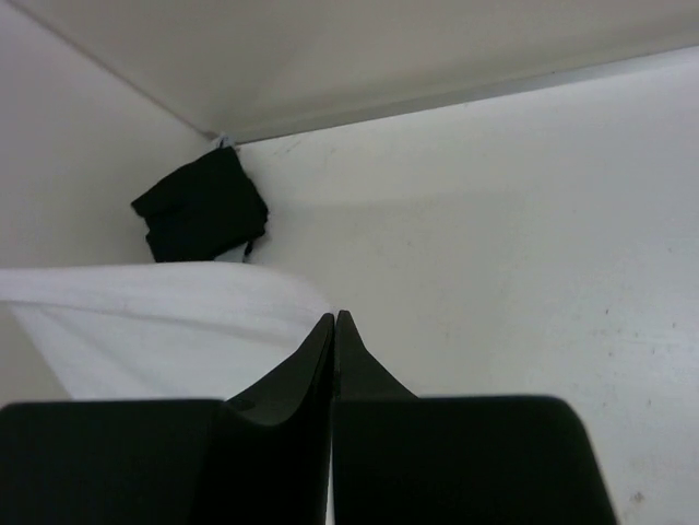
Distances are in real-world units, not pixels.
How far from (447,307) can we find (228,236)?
0.357 m

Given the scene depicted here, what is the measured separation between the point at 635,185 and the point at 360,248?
324 mm

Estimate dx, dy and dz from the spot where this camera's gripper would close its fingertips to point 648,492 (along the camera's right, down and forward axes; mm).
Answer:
(253, 170, 206)

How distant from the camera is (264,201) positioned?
0.711 meters

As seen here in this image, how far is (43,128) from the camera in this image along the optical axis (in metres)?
0.668

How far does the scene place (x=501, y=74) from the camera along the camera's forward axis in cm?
54.9

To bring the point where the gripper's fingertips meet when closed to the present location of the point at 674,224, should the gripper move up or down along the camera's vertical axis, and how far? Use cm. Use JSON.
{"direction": "up", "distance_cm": 5.9}

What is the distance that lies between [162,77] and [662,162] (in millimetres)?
740

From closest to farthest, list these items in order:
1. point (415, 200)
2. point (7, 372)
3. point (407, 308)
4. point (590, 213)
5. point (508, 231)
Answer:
point (590, 213)
point (508, 231)
point (407, 308)
point (415, 200)
point (7, 372)

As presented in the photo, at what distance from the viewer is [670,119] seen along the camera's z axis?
432mm

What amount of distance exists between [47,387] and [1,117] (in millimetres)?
420

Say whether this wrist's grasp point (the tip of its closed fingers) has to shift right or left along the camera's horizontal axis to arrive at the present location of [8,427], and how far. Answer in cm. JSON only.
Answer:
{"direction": "left", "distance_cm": 2.2}

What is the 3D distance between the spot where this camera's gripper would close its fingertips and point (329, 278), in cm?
46.0

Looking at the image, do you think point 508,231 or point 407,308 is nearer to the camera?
point 508,231

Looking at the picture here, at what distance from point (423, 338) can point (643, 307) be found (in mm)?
222

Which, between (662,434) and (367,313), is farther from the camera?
(367,313)

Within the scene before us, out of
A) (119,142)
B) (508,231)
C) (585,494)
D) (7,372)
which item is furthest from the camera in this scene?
(119,142)

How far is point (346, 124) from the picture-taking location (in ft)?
2.258

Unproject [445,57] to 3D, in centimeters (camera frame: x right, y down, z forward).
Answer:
(12.0, -26.6, 54.5)

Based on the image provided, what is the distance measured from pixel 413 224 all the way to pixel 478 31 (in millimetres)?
238

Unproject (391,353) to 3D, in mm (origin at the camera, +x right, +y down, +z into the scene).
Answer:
(49, 106, 521)

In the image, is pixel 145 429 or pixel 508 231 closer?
pixel 145 429

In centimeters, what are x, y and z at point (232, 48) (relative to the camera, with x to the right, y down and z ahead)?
(-17.3, -31.6, 61.9)

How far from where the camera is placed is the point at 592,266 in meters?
0.430

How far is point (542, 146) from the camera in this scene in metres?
0.497

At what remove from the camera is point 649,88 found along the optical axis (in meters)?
0.453

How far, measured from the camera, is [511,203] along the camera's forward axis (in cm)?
49.6
